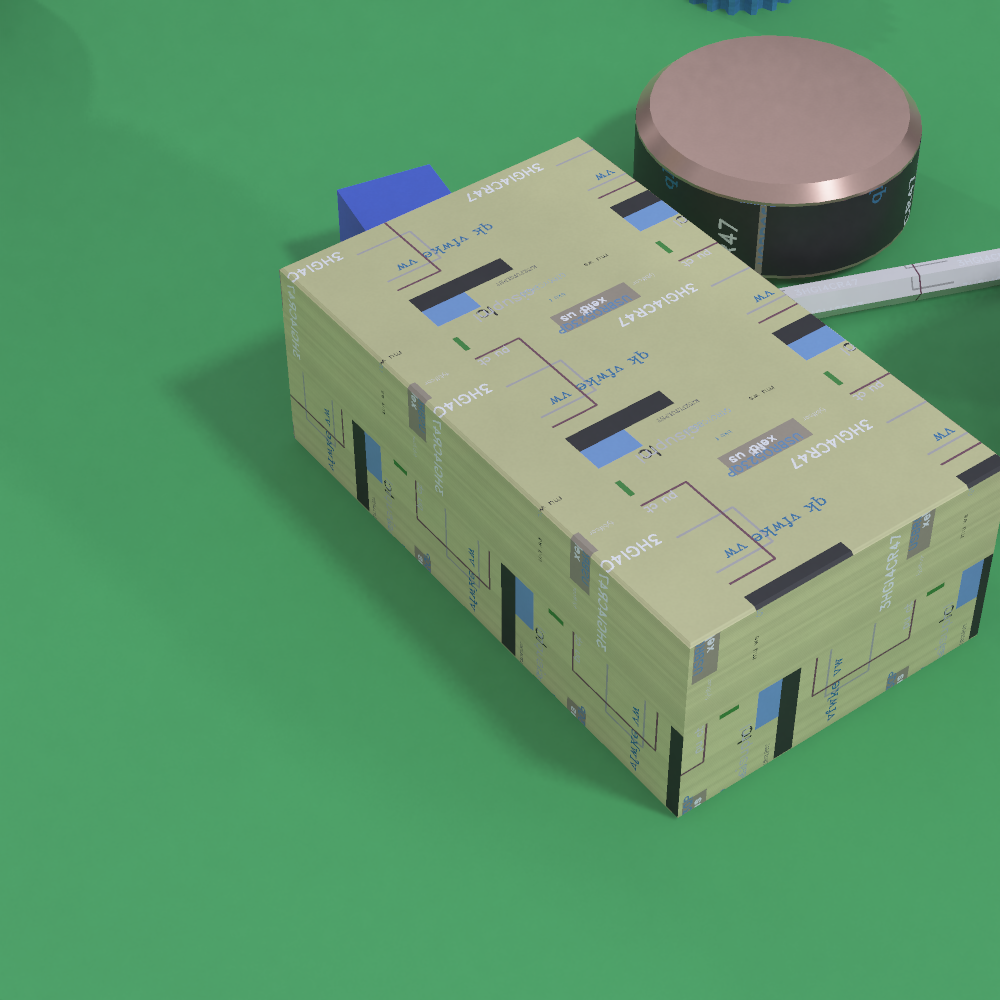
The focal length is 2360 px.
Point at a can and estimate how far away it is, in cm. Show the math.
Location: (782, 152)
Endpoints: (675, 61), (900, 231)
Size in pixels = √((900 - 675)² + (231 - 61)²) = 282 px
Real size ≈ 8.6 cm
Distance = focal length · real size / size in pixels = 2360 · 8.6 / 282 = 72.0 cm
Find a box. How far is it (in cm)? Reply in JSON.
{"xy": [640, 465], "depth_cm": 55.1}
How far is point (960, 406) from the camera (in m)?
0.655
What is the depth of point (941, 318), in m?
0.683
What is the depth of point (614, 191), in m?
0.628
